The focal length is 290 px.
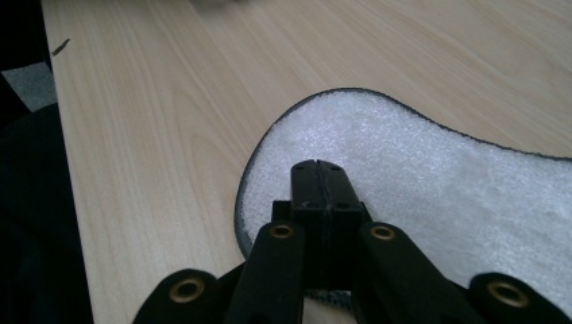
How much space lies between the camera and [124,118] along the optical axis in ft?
0.571

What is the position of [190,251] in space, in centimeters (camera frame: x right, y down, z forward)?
(-4.2, 4.0, 12.9)

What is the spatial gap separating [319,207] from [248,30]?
166 mm

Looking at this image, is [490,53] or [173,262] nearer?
[173,262]

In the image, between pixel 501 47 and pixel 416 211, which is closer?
pixel 416 211

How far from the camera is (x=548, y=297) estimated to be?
106 millimetres

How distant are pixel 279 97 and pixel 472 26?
12.7 centimetres

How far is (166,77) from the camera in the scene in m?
0.188

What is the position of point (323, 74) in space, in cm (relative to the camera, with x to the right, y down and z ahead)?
(2.2, -5.1, 17.2)

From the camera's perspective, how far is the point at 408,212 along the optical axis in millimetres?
127

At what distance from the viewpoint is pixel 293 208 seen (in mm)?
75

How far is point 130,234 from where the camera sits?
13.7 cm

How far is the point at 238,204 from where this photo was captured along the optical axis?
0.449 ft

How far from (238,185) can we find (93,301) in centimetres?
7.8

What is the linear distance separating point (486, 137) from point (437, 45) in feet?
0.220

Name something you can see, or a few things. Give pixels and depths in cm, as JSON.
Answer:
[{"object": "mat", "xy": [420, 168], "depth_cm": 13.6}]

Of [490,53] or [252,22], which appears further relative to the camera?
[252,22]

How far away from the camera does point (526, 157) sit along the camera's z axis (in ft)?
0.436
